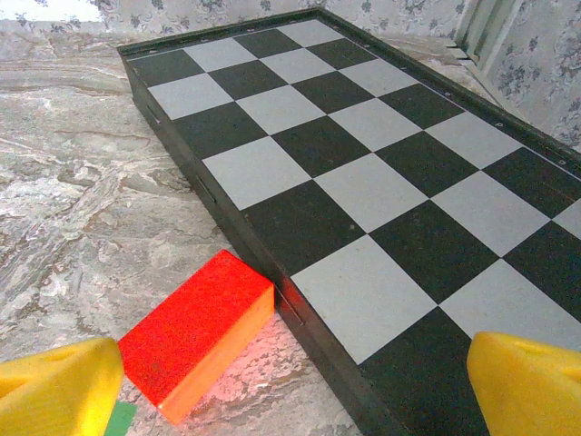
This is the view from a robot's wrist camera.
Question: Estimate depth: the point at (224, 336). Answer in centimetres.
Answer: 13.2 cm

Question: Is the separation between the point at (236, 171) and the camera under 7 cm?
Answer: No

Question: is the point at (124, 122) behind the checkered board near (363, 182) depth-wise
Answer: Yes

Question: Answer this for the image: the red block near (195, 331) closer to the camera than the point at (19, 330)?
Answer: Yes

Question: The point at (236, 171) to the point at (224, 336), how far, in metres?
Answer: 0.079 m

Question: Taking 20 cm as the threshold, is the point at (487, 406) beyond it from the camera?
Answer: No

